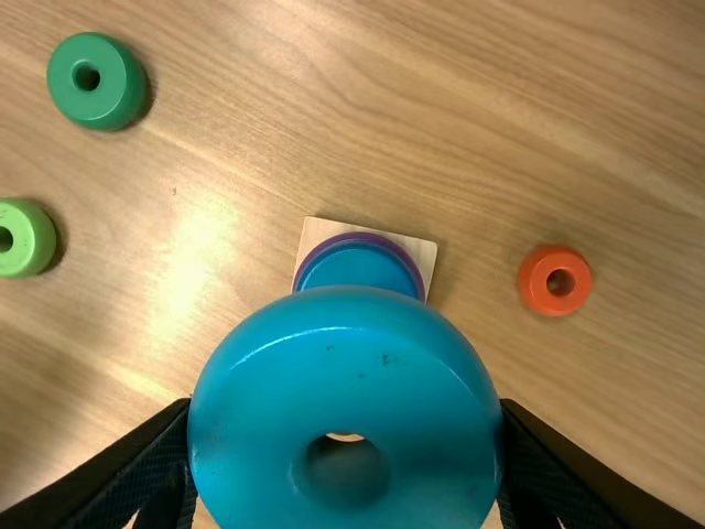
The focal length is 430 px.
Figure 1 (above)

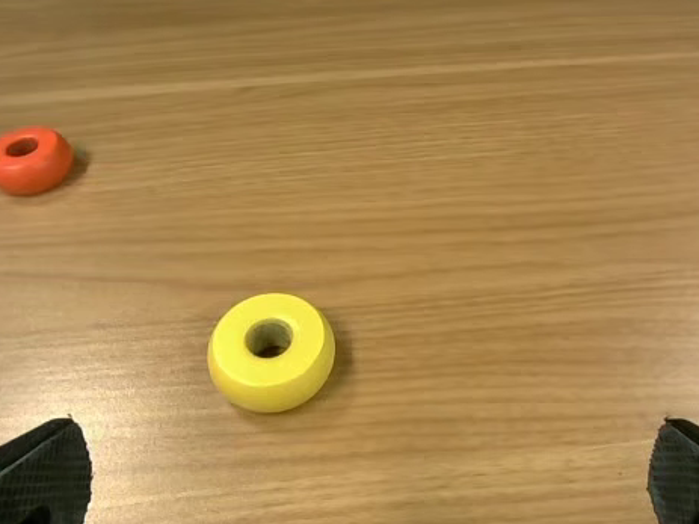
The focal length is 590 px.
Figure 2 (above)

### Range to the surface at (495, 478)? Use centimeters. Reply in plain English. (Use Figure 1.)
The estimated depth of the surface at (495, 478) from the camera is 8.3 centimetres.

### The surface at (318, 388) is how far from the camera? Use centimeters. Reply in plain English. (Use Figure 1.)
Measured from the camera, the surface at (318, 388) is 7.9 centimetres away.

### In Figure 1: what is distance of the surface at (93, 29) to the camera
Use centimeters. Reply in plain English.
The distance from the camera to the surface at (93, 29) comes out to 27.4 centimetres.

